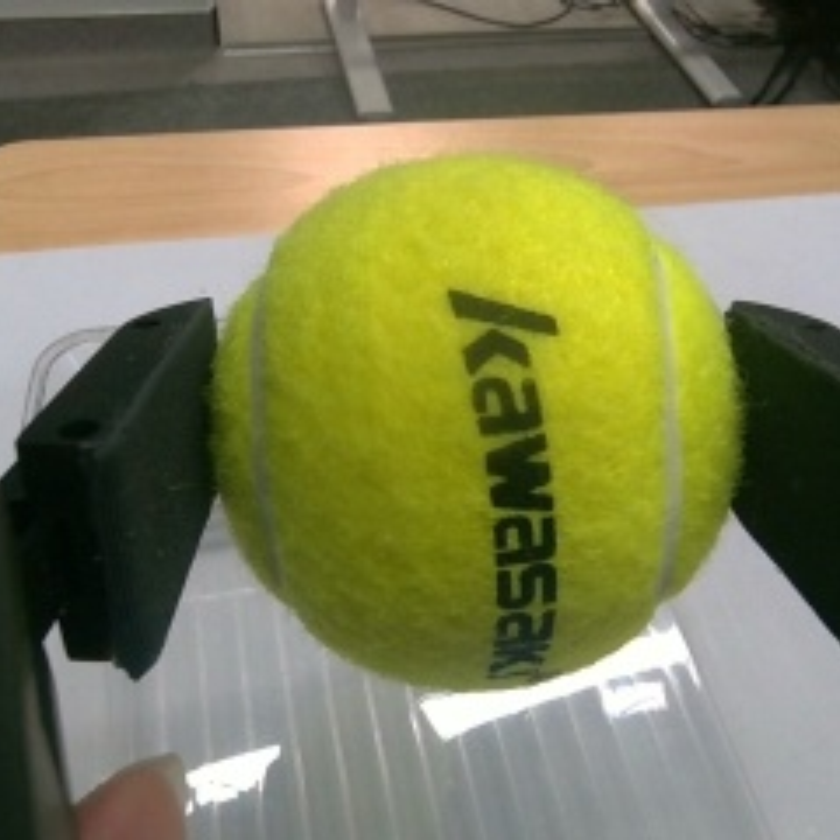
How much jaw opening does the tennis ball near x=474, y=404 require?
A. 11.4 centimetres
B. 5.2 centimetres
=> B. 5.2 centimetres
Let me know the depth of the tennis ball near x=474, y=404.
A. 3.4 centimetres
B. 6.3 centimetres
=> B. 6.3 centimetres
